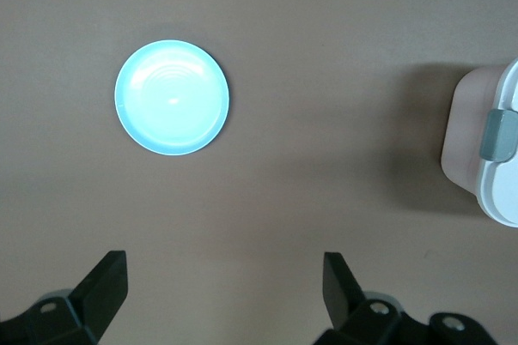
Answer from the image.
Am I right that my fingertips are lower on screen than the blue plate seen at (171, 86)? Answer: Yes.
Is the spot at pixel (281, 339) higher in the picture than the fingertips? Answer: No.
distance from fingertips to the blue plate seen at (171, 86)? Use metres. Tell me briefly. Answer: The distance from the fingertips to the blue plate seen at (171, 86) is 0.431 metres.
